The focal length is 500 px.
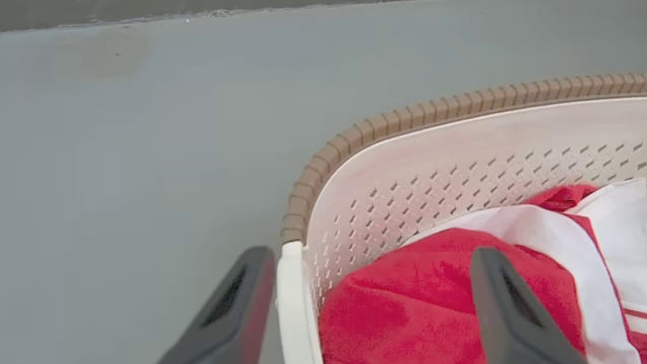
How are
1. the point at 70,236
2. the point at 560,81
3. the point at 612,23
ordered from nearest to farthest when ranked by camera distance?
the point at 560,81, the point at 70,236, the point at 612,23

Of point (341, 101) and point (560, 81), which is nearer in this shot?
point (560, 81)

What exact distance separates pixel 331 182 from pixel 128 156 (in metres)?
0.220

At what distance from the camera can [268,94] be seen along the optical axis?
0.418 m

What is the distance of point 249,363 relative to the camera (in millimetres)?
89

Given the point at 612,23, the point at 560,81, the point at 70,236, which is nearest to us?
the point at 560,81

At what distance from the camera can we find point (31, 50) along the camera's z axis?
1.406 ft

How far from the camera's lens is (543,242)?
0.904 feet

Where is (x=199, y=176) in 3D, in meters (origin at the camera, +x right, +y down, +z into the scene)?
(-0.091, -0.004, 0.375)

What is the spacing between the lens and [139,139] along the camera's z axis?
0.389 m

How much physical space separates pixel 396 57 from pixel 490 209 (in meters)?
0.198

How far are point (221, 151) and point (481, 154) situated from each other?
0.681 feet

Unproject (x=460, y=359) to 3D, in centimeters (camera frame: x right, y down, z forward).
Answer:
(6.7, 8.6, 23.0)

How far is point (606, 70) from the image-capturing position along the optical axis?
45.9 centimetres

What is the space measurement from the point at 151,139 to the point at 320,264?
0.215 metres

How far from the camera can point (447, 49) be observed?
458 millimetres

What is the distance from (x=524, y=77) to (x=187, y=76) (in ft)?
0.957

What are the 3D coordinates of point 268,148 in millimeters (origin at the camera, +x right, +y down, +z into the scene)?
(-42, -26, 391)

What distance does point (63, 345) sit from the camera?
12.07 inches

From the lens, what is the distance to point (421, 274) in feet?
0.880

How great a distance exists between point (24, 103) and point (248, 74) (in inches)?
6.81

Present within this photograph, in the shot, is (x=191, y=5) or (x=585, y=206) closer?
(x=585, y=206)

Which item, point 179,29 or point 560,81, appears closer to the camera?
point 560,81
